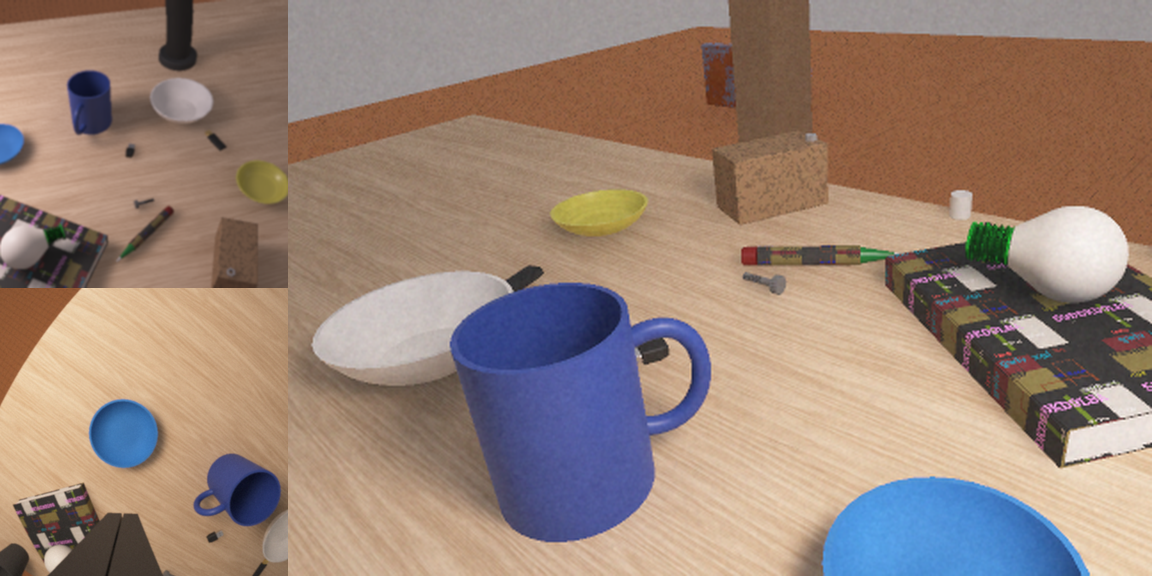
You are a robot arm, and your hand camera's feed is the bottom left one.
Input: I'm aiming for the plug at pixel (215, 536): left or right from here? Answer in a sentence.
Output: In this image, the plug at pixel (215, 536) sits on the gripper's right.
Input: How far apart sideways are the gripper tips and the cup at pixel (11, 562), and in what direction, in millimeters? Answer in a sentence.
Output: The off-center distance of the cup at pixel (11, 562) from the gripper centerline is 240 millimeters left.
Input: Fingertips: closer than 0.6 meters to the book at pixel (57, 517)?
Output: yes
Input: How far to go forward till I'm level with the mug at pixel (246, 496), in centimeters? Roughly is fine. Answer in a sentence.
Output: Looking down the gripper's axis, the fingertips are behind the mug at pixel (246, 496) by 22 centimeters.
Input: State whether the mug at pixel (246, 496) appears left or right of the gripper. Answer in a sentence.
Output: To grasp the mug at pixel (246, 496), the jaws have to slide right.
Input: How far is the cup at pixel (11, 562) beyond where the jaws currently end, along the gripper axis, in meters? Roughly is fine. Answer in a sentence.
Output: The approach depth from the fingertips to the cup at pixel (11, 562) is about 0.18 meters.
